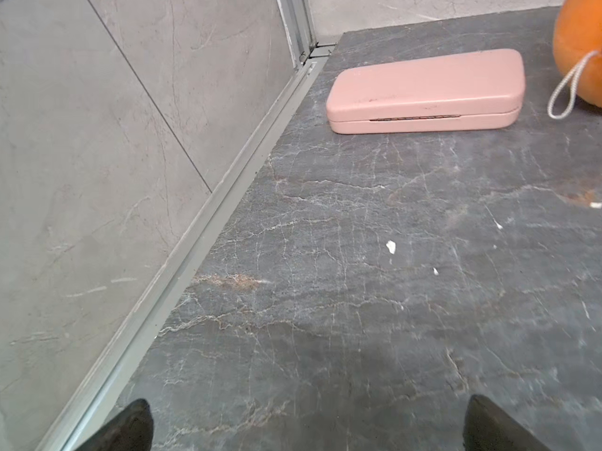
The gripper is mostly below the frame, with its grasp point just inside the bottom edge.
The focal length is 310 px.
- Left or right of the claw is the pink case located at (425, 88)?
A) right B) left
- A)
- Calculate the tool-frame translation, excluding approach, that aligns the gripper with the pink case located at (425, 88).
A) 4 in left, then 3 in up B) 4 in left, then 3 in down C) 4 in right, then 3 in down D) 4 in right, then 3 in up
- D)
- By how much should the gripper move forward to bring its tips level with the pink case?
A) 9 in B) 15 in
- A)
